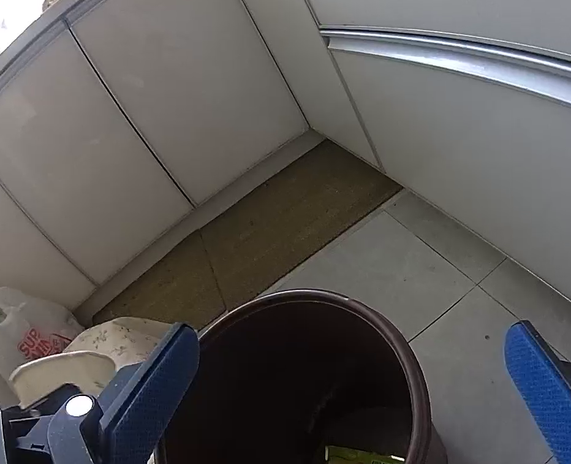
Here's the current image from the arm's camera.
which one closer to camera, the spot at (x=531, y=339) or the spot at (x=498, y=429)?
spot at (x=531, y=339)
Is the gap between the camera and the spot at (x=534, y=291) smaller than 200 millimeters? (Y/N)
N.
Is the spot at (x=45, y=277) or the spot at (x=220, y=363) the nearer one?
spot at (x=220, y=363)
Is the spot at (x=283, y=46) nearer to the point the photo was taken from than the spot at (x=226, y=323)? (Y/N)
N.
